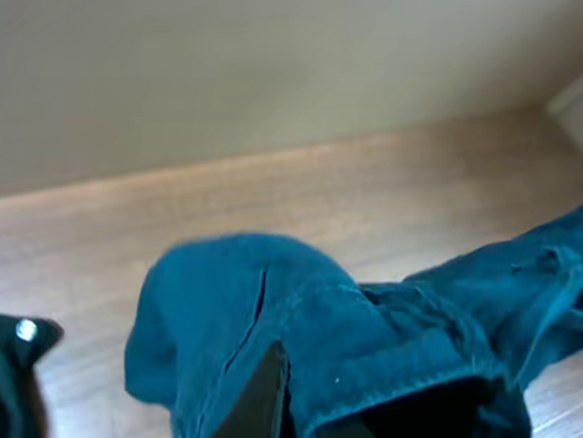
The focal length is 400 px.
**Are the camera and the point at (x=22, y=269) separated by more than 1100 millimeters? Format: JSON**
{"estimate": false}

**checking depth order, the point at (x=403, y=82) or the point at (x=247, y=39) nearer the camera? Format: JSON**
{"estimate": "point at (x=247, y=39)"}

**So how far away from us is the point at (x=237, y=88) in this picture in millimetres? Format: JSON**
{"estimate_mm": 511}

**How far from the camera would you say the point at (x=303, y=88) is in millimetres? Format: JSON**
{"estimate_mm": 554}

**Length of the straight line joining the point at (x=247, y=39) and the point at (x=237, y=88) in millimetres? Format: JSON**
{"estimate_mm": 71}

